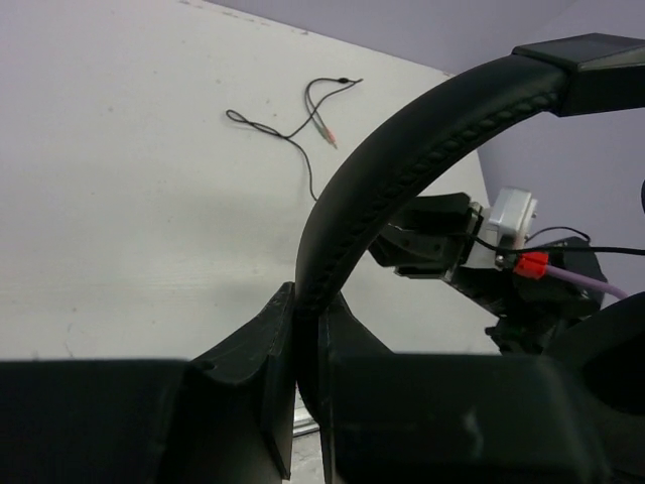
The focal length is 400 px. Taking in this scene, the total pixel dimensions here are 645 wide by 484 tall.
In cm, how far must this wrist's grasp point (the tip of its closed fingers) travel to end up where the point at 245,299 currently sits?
45.4

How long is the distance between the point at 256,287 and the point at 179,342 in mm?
133

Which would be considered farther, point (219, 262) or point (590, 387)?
point (219, 262)

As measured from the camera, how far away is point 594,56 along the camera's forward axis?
8.0 centimetres

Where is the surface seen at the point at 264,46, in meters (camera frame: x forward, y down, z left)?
(0.721, -0.369, 0.112)

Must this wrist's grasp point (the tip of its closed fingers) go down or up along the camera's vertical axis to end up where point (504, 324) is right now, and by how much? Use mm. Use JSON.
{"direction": "down", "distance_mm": 63}

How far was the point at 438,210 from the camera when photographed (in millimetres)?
358

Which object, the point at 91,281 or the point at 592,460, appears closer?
the point at 592,460

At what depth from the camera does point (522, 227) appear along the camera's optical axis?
29.2cm

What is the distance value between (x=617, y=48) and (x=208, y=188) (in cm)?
57.3

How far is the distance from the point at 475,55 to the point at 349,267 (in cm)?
101.8

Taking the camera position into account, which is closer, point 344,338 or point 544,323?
point 344,338

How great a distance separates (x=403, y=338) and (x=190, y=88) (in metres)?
0.555

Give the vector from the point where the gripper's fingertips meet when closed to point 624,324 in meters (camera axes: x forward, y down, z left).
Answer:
(0.013, 0.016, -0.131)

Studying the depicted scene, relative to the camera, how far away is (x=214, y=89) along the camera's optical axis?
2.124 feet

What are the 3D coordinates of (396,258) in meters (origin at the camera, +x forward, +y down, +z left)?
(0.392, 0.011, -0.071)

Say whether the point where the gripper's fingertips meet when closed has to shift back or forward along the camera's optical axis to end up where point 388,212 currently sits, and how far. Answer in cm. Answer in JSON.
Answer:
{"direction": "back", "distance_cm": 5.6}

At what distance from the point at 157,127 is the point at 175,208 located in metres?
0.128

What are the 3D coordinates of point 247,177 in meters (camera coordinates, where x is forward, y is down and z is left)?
(0.636, -0.112, 0.125)

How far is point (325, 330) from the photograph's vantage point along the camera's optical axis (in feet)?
0.317

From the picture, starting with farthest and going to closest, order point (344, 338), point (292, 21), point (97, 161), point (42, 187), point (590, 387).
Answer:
point (292, 21) > point (97, 161) > point (42, 187) > point (590, 387) > point (344, 338)

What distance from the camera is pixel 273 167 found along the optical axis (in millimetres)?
666

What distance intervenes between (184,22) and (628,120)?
82.0 centimetres

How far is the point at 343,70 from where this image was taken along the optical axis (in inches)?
31.68

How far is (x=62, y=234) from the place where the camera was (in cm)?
49.1

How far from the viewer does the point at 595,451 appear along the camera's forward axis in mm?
30

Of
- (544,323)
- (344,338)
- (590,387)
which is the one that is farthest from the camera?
(544,323)
